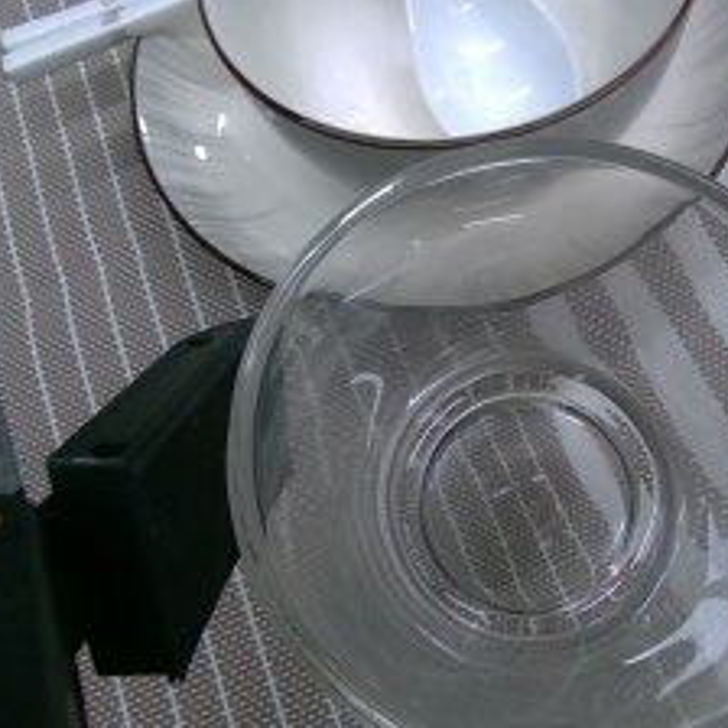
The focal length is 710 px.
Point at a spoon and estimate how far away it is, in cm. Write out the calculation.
Location: (482, 47)
Edge pixels: (414, 46), (552, 19)
Span in the image = √((552 − 414)² + (46 − 19)²) = 141 px
Physical span ≈ 3.9 cm
Distance from the camera = focal length × physical span ÷ span in the image = 710 × 3.9 ÷ 141 = 19.6 cm
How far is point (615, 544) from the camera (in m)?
0.147
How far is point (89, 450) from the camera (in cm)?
6.8
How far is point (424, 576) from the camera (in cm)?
14.2
